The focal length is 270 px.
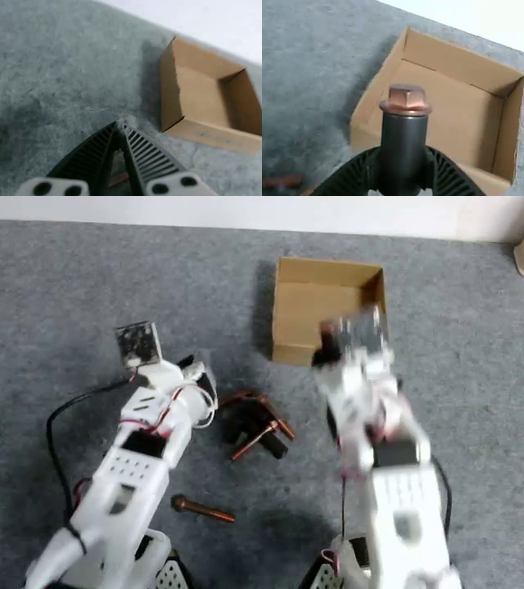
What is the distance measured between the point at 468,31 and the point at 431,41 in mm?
130

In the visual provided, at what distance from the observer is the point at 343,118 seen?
0.991 feet

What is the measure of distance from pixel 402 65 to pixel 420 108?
10.00 inches

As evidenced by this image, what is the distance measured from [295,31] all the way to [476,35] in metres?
0.267

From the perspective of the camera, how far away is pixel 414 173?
0.113 m

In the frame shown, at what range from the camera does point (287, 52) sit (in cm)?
35.1

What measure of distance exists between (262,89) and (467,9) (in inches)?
11.66

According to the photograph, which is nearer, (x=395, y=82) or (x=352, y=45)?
(x=395, y=82)

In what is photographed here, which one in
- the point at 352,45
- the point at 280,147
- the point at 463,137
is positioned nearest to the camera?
the point at 280,147

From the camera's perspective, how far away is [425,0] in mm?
415

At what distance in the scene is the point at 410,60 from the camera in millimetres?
362

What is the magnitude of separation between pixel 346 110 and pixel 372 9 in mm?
194

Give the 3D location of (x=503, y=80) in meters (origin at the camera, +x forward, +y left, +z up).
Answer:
(0.324, -0.136, 0.022)

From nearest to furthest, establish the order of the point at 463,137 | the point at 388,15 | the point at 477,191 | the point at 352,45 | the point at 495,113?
the point at 477,191
the point at 463,137
the point at 495,113
the point at 352,45
the point at 388,15

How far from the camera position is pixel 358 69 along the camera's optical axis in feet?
1.145

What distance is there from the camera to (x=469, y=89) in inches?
13.73

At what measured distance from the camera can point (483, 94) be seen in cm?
34.7

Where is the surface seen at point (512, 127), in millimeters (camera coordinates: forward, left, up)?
(279, -127, -32)

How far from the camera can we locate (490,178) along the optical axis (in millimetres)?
226

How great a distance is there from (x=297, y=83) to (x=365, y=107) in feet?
0.328

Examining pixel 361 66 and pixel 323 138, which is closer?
pixel 323 138

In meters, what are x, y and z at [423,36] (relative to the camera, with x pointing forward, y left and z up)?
(0.327, -0.036, 0.075)

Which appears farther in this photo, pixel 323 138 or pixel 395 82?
pixel 395 82
